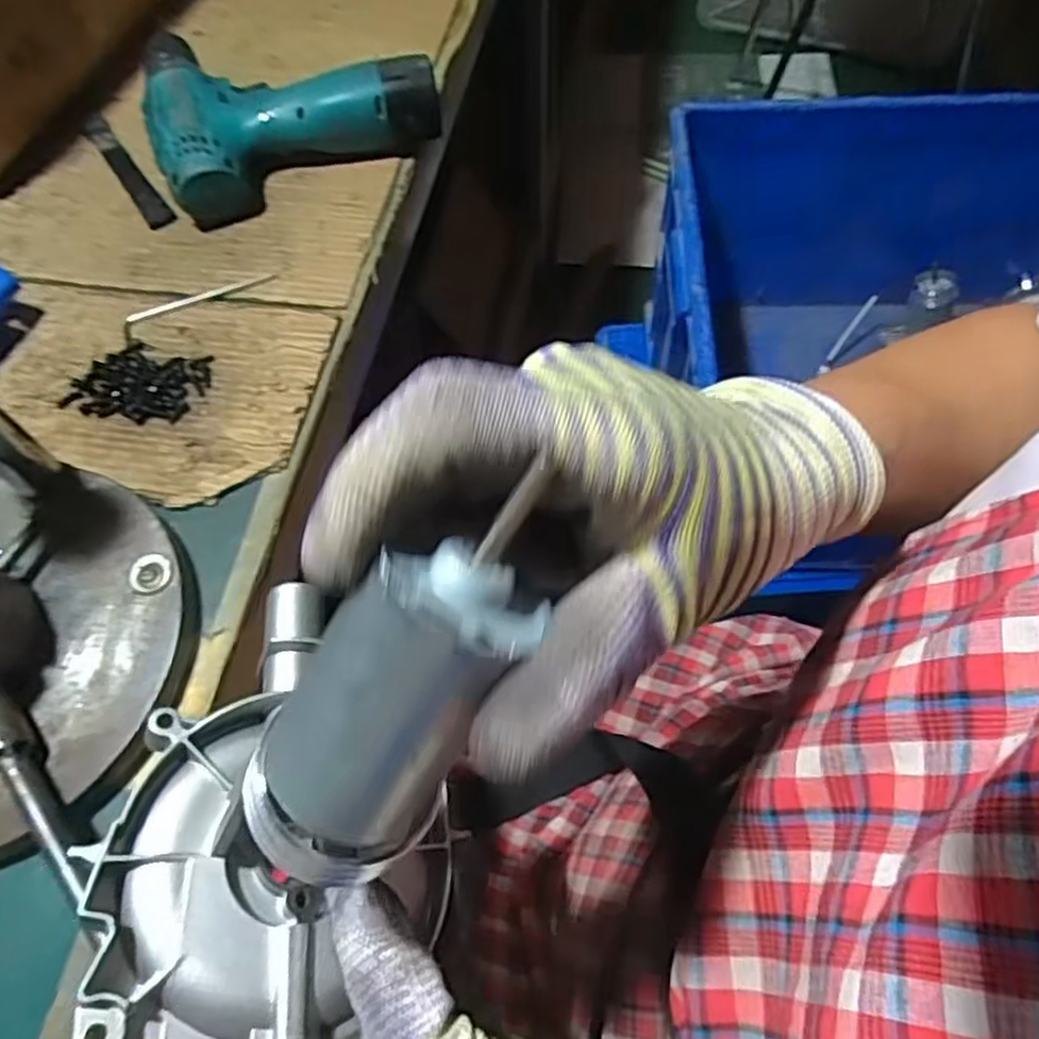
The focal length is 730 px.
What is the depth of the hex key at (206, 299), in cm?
47.2
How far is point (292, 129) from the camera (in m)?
0.510
